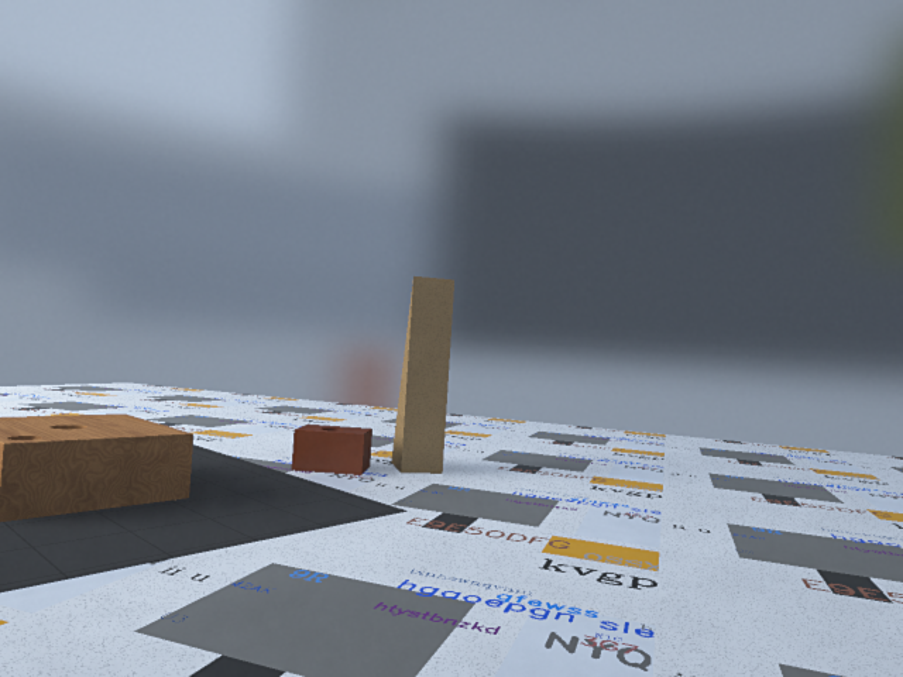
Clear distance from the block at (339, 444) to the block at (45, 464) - 130 mm
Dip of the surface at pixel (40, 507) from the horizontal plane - 90 deg
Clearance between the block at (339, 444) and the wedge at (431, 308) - 27 mm
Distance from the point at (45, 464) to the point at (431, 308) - 363 mm
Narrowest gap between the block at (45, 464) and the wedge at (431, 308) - 218 mm
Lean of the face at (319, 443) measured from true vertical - 0 deg
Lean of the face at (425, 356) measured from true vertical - 0 deg
